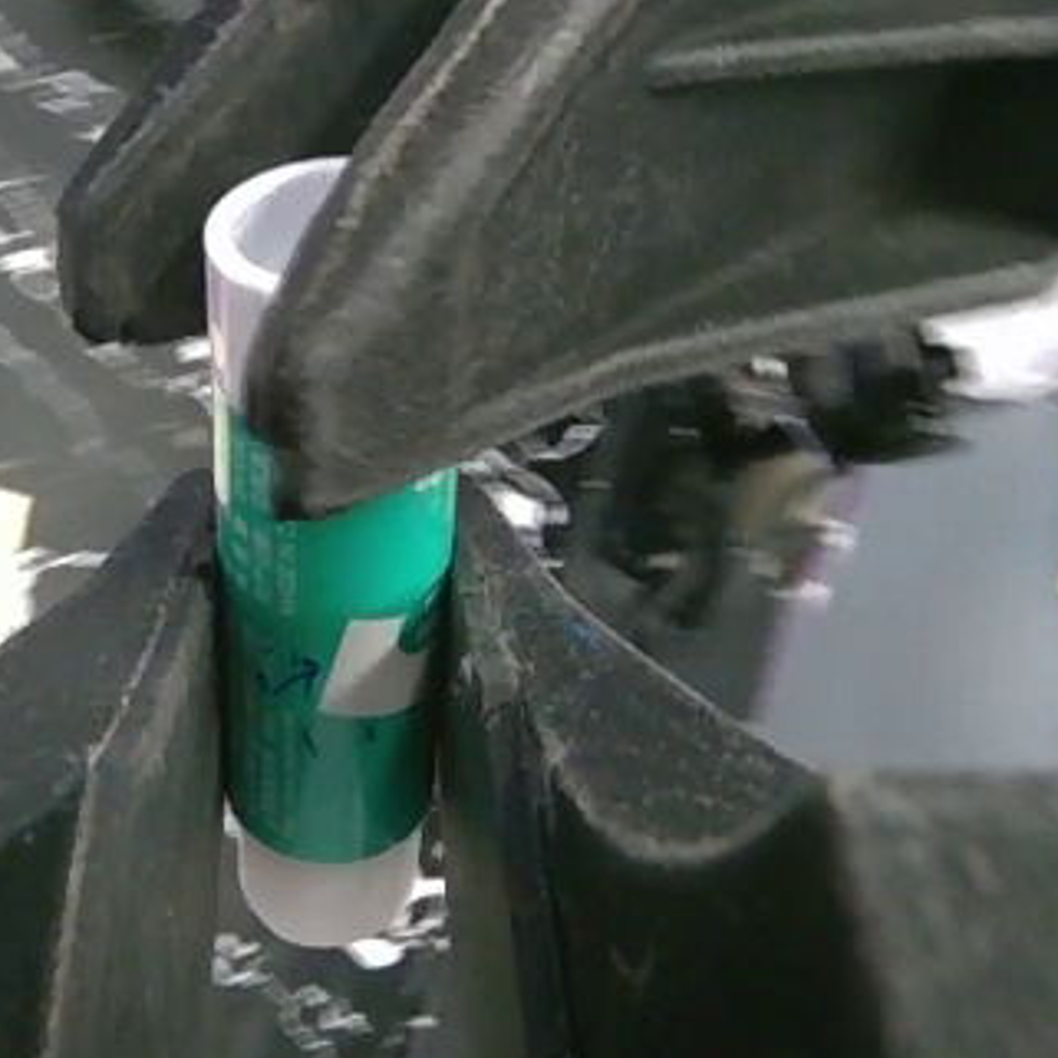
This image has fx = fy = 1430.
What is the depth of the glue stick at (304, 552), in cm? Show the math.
Real span ≈ 1.8 cm
Edges: (223, 556), (451, 547)
Span in pixels = √((451 − 223)² + (556 − 547)²) = 228 px
Distance = focal length × real span / span in pixels = 1430 × 1.8 / 228 = 11.3 cm
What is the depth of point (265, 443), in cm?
10.0
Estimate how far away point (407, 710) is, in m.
0.117
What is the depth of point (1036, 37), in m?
0.112
